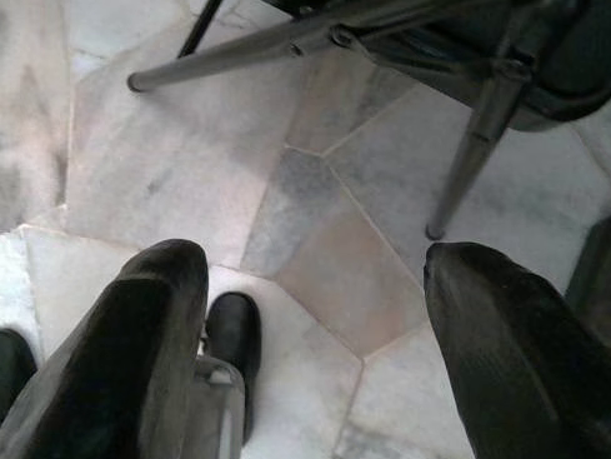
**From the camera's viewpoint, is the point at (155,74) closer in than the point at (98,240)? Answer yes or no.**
Yes.

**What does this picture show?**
Looking down between two dark gripper fingers, there is a pale stone floor of irregular pieces, with metal furniture legs at the top and dark shoes at the lower left.

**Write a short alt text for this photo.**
A gripper's view down onto a stone floor with metal furniture legs and dark footwear.

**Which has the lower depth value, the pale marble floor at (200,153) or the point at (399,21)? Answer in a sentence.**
From the camera's viewpoint, the closer of the pale marble floor at (200,153) and the point at (399,21) is the point at (399,21).

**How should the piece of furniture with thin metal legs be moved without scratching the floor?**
Lift it, don't drag it

